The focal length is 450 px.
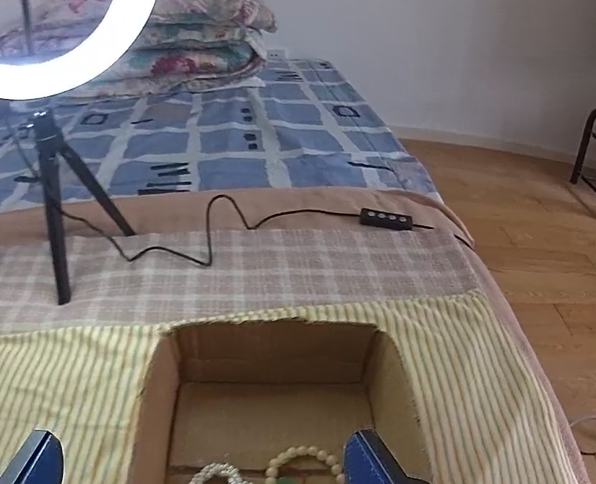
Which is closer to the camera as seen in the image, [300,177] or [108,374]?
[108,374]

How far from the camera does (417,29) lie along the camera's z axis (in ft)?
4.973

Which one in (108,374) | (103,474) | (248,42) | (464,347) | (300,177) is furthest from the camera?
(248,42)

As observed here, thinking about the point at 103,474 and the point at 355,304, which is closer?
the point at 103,474

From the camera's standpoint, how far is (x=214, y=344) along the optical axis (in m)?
0.323

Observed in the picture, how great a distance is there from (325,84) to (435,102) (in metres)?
0.678

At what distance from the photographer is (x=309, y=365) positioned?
1.109ft

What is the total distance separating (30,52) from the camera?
335 mm

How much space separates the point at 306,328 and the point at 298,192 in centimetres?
32.7

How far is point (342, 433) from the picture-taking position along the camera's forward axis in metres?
0.308

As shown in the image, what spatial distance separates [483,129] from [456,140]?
13.8 cm

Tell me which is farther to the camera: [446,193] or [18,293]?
[446,193]

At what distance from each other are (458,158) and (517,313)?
2.799 ft

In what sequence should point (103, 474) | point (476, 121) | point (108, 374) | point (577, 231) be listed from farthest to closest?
point (476, 121), point (577, 231), point (108, 374), point (103, 474)

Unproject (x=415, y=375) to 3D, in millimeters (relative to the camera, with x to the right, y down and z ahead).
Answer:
(105, 111, 367)

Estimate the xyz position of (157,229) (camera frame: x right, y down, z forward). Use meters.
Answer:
(-0.171, -0.018, 0.529)

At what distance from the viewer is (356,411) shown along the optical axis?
325mm

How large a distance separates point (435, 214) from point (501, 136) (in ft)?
4.725

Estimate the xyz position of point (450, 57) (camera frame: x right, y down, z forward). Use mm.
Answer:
(623, -733, 1582)

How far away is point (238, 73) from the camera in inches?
43.78

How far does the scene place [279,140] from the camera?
0.833 m

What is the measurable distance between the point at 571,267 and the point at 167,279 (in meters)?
1.181

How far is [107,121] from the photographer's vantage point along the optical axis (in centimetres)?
92.1
